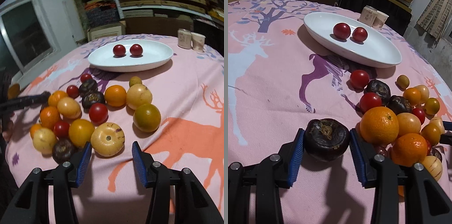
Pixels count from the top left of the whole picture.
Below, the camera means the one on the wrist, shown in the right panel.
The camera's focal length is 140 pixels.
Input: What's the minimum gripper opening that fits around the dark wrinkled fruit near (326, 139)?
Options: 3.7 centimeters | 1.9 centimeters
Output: 3.7 centimeters
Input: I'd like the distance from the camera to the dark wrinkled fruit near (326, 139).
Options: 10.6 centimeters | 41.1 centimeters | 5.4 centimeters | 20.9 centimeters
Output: 10.6 centimeters
